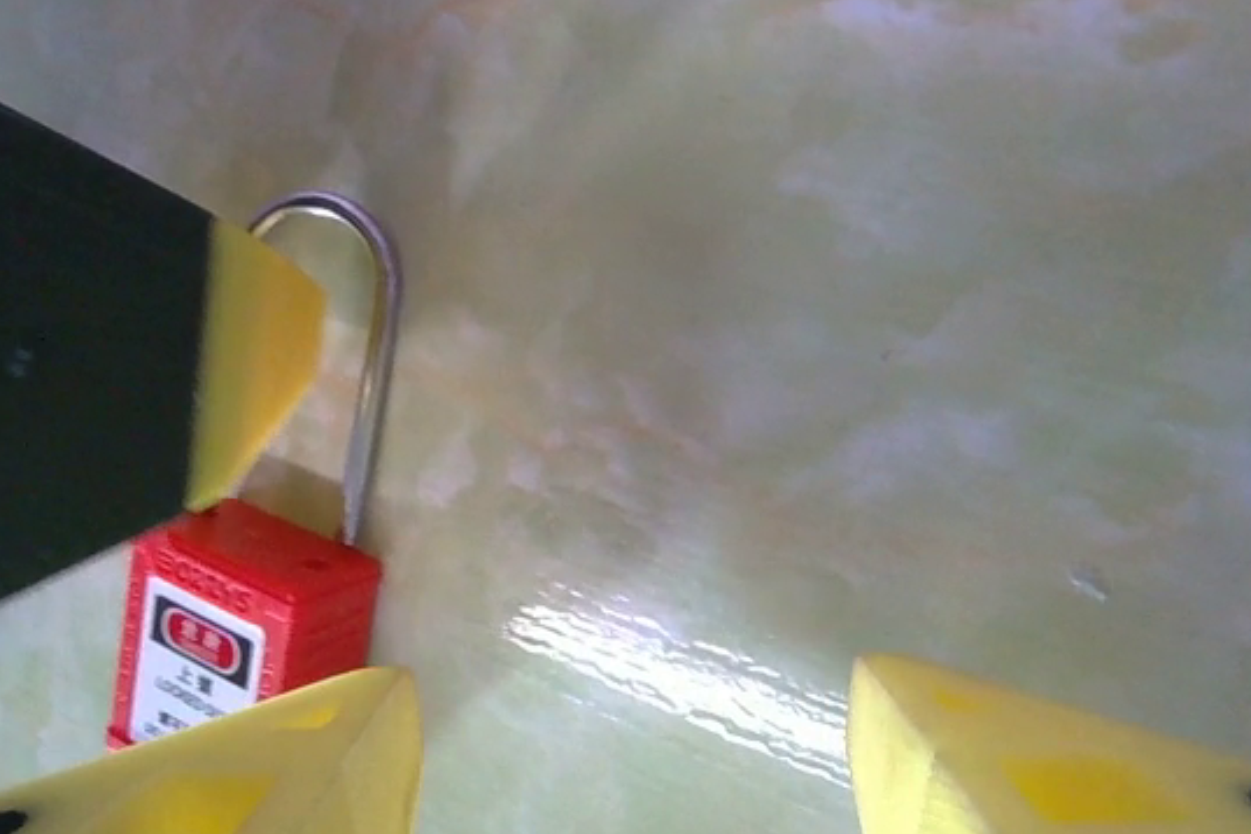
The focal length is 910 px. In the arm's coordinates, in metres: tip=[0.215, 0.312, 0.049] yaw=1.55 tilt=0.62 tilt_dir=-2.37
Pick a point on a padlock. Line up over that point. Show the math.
Padlock: pixel (250, 606)
Spot straight below the gripper: (752, 609)
Gap right in the image ≈ -0.074 m
Gap up in the image ≈ -0.003 m
Image right, in the arm's axes = (cos(yaw), sin(yaw)) = (cos(1.55), sin(1.55)) = (0.021, 1.000)
Image up, in the arm's axes = (-sin(yaw), cos(yaw)) = (-1.000, 0.021)
Move = gap right × image right + gap up × image up = -0.074 × (0.021, 1.000) + (-0.003) × (-1.000, 0.021) = (0.001, -0.074) m
Target = tip + move = (0.215, 0.312) + (0.001, -0.074) = (0.216, 0.238) m
Distance to move = √(0.001² + (-0.074)²) = 0.074 m
Lined up before moving (within 0.02 m)? 0.074 ≥ 0.02, so no
